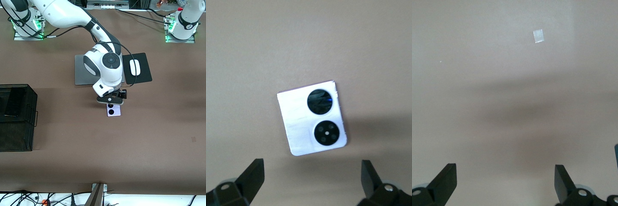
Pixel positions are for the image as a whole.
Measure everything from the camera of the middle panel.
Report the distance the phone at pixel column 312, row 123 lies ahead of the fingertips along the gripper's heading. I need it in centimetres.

4.8 cm

